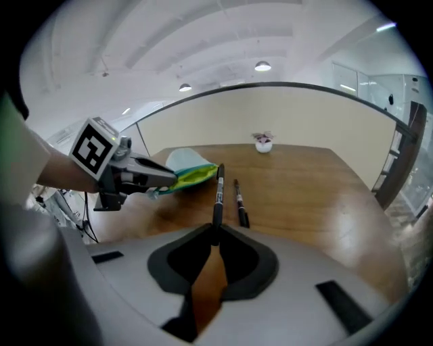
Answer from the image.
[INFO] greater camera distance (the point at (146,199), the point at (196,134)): the point at (196,134)
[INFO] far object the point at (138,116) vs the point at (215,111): the point at (138,116)
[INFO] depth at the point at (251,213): 17.5 centimeters
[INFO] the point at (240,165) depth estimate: 32.3 centimeters
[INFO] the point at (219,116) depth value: 45.4 centimeters
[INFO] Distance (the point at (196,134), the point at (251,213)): 51.5 centimeters
